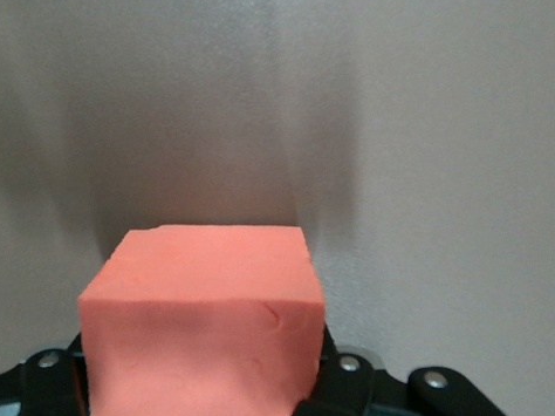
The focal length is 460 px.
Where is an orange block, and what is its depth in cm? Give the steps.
Pixel: (204, 315)
Edge pixels: (81, 331), (322, 331)
Size in pixels = 322 − 81 = 241 px
Real size ≈ 6.1 cm
Distance = focal length × real size ÷ size in pixels = 460 × 6.1 ÷ 241 = 11.6 cm
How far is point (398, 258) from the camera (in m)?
0.174
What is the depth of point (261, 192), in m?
0.170
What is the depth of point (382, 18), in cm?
15.8
